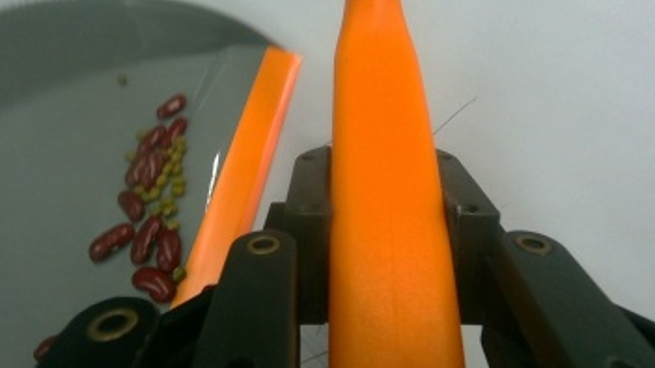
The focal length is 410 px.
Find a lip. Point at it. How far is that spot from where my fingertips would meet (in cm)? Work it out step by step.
Where the fingertips would meet: at (369, 182), depth ≈ 11.2 cm
Lip: at (247, 167), depth ≈ 16.2 cm
Ahead = object depth - fingertip depth = 16.2 - 11.2 = 5.0 cm
Right of the fingertips ≈ -4.5 cm
Down from the fingertips ≈ -0.3 cm
Straight-line distance = √(ahead² + right² + down²) = √(5.0² + (-4.5)² + (-0.3)²) = 6.7 cm
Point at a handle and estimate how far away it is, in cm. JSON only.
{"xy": [387, 167], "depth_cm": 8.6}
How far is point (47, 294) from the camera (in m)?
0.141
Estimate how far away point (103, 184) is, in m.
0.164
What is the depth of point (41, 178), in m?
0.167
